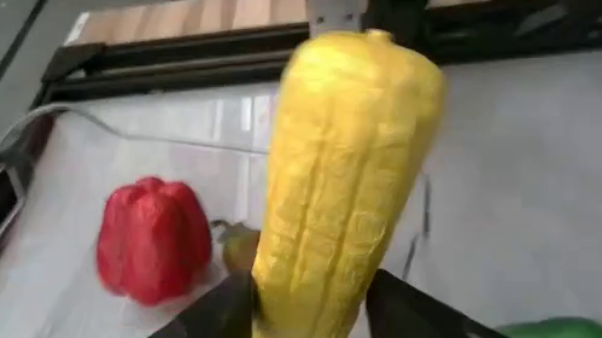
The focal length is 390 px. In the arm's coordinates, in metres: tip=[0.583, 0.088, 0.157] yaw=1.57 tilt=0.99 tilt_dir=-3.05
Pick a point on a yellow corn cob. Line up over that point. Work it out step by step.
Yellow corn cob: pixel (337, 192)
Where the gripper would land: (310, 288)
Gap right in the picture: about 0.009 m
Gap up in the picture: about 0.005 m
Picture right, in the arm's axes = (cos(yaw), sin(yaw)) = (cos(1.57), sin(1.57)) = (0.001, 1.000)
Picture up, in the arm's axes = (-sin(yaw), cos(yaw)) = (-1.000, 0.001)
Move = gap right * picture right + gap up * picture up = 0.009 * (0.001, 1.000) + 0.005 * (-1.000, 0.001) = (-0.005, 0.009) m
Target = tip + move = (0.583, 0.088) + (-0.005, 0.009) = (0.578, 0.097) m
Distance to move = sqrt((-0.005)^2 + 0.009^2) = 0.010 m
Lined up already (within 0.02 m)? 0.010 < 0.02, so yes
